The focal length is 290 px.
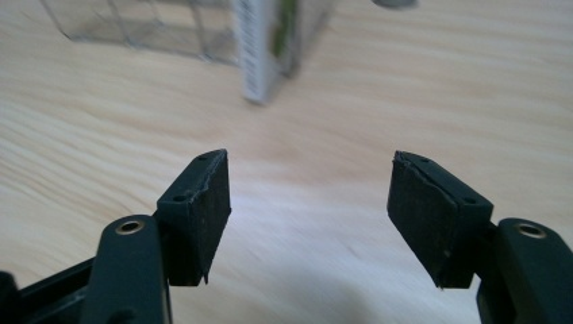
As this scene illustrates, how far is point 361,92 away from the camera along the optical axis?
21.8cm

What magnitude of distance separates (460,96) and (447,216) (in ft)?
0.576

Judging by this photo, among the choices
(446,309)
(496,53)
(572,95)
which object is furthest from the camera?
(496,53)

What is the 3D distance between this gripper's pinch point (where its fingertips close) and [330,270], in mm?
50

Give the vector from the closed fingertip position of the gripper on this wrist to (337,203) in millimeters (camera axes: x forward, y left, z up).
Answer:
(45, -18, -16)

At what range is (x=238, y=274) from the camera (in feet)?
0.440

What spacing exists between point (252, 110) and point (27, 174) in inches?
5.66

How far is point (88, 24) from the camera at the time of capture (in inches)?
11.98

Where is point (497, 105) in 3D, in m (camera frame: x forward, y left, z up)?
(0.204, -0.148, 0.039)

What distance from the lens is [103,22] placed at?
30.8 cm

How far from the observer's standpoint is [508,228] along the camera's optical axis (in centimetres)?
6.5

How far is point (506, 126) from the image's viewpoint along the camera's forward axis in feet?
0.625

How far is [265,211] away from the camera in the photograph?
0.509 feet

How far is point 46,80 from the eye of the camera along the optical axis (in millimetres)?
242

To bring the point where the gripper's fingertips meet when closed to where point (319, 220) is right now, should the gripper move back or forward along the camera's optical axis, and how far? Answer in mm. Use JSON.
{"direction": "forward", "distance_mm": 38}

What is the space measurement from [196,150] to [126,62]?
0.446 feet

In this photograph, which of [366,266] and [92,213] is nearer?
[366,266]

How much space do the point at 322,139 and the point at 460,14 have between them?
231mm

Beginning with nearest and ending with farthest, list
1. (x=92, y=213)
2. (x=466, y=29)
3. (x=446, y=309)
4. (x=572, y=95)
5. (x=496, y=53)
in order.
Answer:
(x=446, y=309), (x=92, y=213), (x=572, y=95), (x=496, y=53), (x=466, y=29)

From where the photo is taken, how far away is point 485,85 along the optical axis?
0.718 ft

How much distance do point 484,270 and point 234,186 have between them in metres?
0.124

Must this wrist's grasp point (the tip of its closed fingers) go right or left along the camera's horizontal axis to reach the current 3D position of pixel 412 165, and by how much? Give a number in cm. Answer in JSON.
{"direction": "right", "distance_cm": 2.9}

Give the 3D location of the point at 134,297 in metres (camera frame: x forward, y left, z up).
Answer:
(0.049, 0.025, -0.023)

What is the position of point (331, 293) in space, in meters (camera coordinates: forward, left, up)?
(0.128, -0.020, -0.058)

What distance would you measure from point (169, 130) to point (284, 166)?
0.085 meters

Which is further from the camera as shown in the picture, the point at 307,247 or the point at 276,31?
the point at 276,31

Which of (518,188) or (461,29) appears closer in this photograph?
(518,188)
